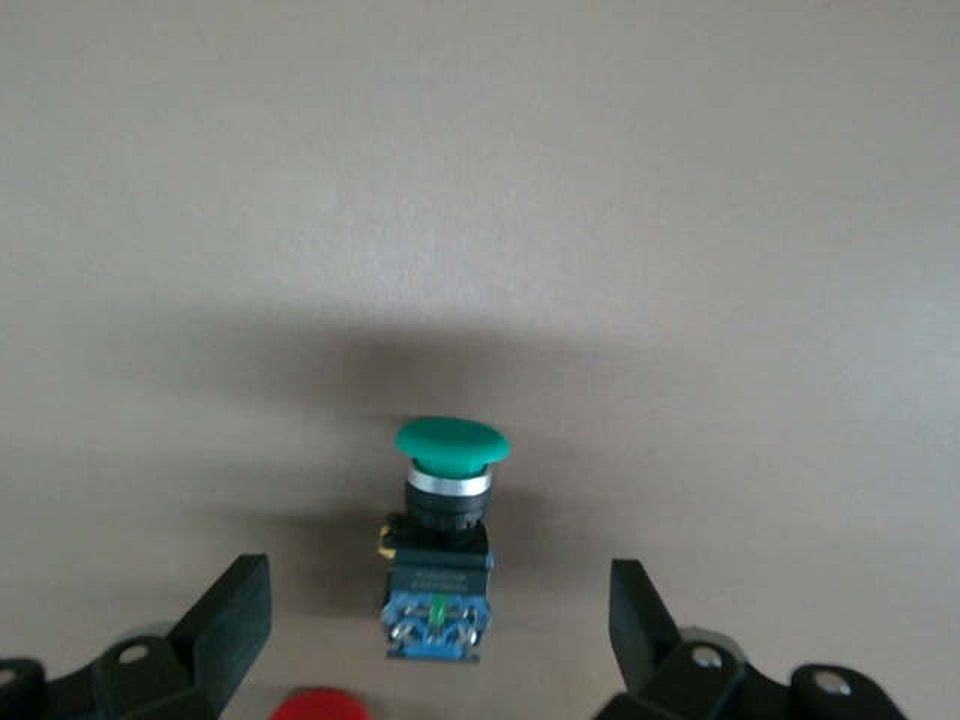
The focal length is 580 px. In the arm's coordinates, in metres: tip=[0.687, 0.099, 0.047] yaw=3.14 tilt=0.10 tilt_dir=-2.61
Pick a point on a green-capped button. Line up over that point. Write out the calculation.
Green-capped button: pixel (443, 525)
Spot straight below the gripper: (442, 536)
Offset right in the picture: about 0.000 m
Offset up in the picture: about 0.004 m
Picture right, in the arm's axes = (cos(yaw), sin(yaw)) = (cos(3.14), sin(3.14)) = (-1.000, 0.002)
Picture up, in the arm's axes = (-sin(yaw), cos(yaw)) = (-0.002, -1.000)
Move = offset right * picture right + offset up * picture up = 0.000 * (-1.000, 0.002) + 0.004 * (-0.002, -1.000) = (0.000, -0.004) m
New position = tip + move = (0.687, 0.099) + (0.000, -0.004) = (0.687, 0.095) m
Length of the move = sqrt(0.000^2 + (-0.004)^2) = 0.004 m
Lined up to begin with (within 0.02 m)? 0.004 < 0.02, so yes
